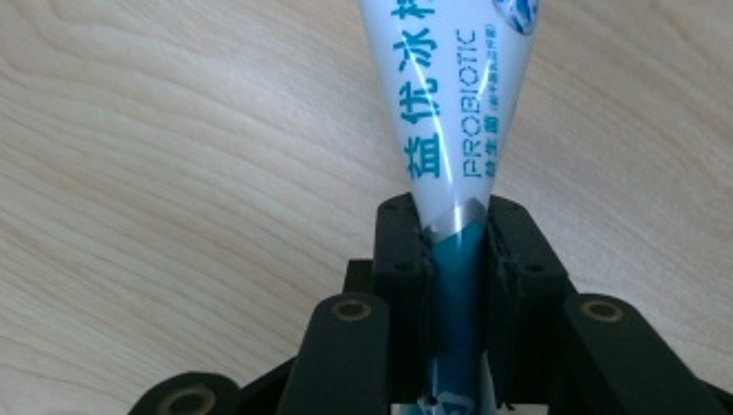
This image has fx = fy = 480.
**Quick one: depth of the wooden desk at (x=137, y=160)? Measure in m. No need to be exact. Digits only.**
0.18

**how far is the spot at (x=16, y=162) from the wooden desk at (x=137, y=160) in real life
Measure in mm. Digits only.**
46

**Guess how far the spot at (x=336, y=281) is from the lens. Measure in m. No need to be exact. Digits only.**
0.16

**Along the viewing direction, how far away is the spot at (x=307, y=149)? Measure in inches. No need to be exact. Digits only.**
7

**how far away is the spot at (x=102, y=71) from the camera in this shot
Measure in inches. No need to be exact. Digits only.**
7

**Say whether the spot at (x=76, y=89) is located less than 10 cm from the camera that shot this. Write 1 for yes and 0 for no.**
0

